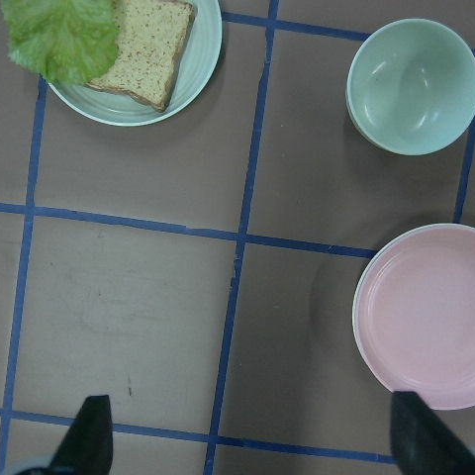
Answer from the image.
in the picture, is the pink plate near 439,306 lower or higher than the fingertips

Higher.

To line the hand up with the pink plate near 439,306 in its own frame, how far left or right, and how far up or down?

Right: 248 millimeters, then down: 58 millimeters.

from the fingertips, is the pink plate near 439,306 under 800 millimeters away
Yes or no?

Yes.

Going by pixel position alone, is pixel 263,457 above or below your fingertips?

Below.

